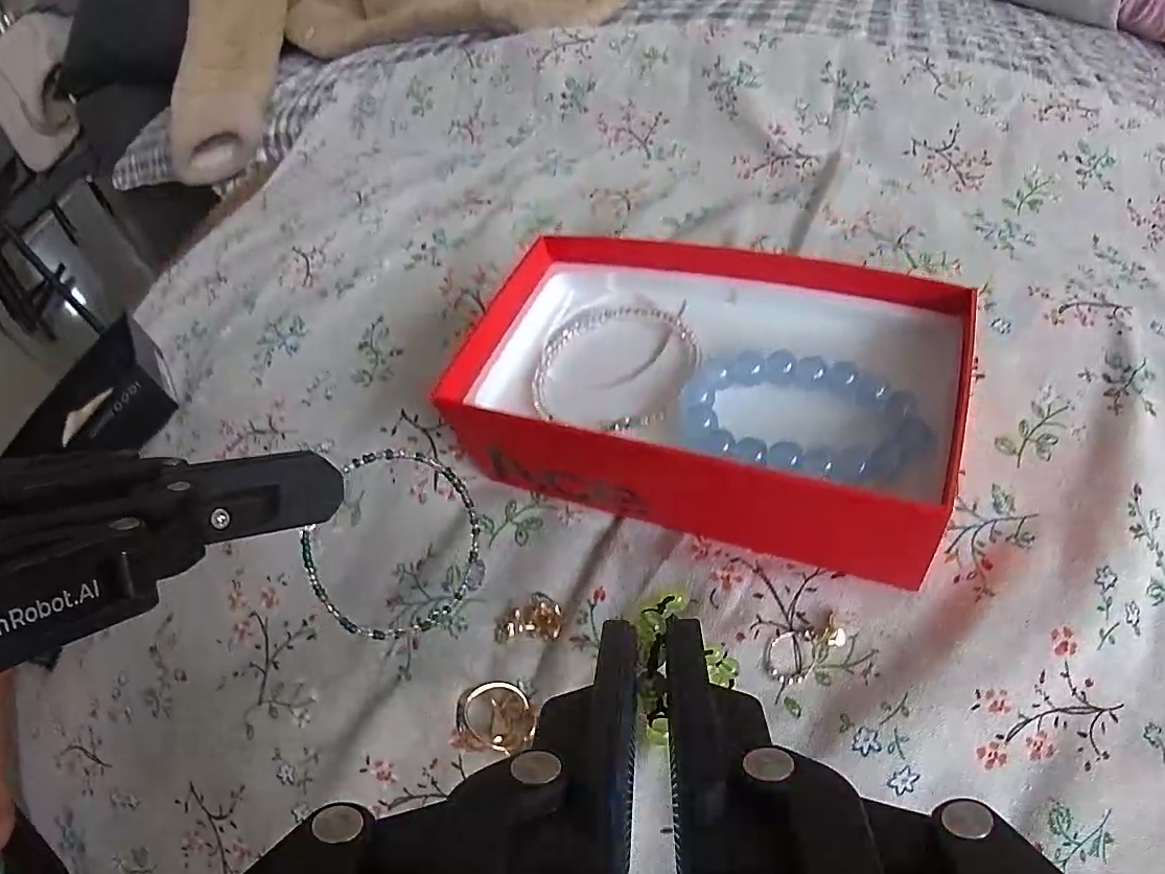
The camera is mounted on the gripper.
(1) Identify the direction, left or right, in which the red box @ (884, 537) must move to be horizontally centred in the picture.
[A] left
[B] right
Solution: [A] left
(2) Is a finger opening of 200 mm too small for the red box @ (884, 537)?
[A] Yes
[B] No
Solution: [B] No
